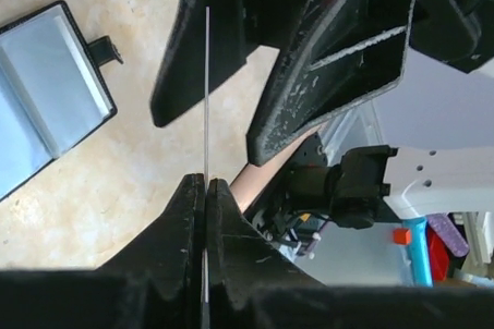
the floppy black bifold card holder at (101, 52) left-right offset ... left 8.7 centimeters
TCP to the floppy black bifold card holder at (101, 52) along tool axis ... 22.4 centimeters
